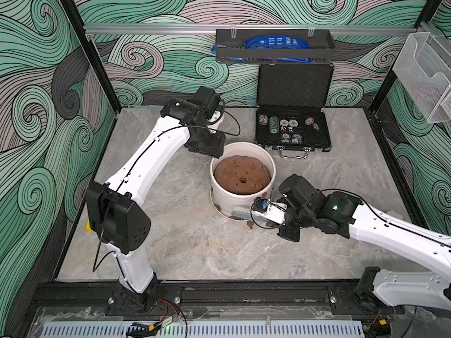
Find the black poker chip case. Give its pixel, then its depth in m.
(292, 98), 1.165 m
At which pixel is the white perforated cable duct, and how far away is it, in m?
(340, 327), 0.713 m
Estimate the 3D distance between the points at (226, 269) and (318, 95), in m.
0.758
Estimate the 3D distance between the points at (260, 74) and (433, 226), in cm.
81.5
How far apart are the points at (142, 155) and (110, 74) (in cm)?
78.1
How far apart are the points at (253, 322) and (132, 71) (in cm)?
98.1
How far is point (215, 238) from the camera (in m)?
0.858
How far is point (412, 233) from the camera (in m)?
0.469
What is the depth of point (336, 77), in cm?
114.4
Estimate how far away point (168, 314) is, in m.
0.723
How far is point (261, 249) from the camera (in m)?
0.838
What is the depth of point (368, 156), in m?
1.073
